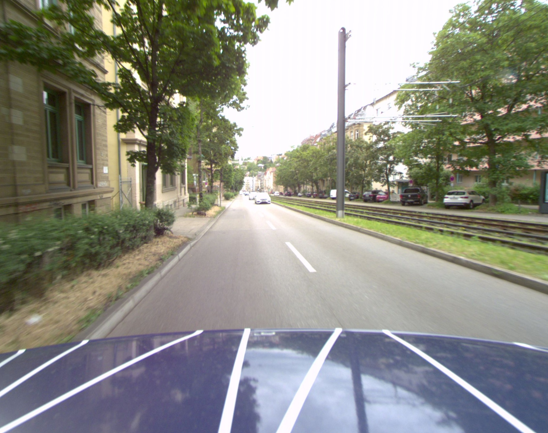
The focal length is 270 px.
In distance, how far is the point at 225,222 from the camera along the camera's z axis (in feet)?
48.3

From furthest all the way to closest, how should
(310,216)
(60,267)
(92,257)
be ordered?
(310,216) > (92,257) > (60,267)

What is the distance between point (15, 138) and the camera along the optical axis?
18.4 feet

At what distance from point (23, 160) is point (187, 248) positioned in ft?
15.0

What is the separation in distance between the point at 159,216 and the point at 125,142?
712 cm

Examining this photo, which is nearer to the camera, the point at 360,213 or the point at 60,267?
the point at 60,267

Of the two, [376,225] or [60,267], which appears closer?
[60,267]

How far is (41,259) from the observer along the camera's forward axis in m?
2.88

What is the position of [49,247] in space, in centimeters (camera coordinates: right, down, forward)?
(-278, 38, 310)

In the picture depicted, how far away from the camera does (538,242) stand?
814cm

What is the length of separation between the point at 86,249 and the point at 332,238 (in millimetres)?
7622

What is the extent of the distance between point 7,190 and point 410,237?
35.3ft

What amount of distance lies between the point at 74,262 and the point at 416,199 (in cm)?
3024

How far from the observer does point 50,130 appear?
23.8 feet

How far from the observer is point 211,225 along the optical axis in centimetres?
1332

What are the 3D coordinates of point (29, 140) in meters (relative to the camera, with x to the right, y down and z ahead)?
(-6.11, -1.87, 6.00)

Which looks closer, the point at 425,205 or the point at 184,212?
the point at 184,212

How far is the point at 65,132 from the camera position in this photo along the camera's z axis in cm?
737

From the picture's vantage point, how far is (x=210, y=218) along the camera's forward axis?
1601 centimetres

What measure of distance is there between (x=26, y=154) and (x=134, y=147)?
681cm

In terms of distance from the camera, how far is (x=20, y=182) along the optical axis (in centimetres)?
584

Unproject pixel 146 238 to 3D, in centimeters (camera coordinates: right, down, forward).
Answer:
(-321, 55, 652)

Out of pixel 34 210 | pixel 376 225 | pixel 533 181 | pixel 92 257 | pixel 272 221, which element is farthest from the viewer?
pixel 533 181
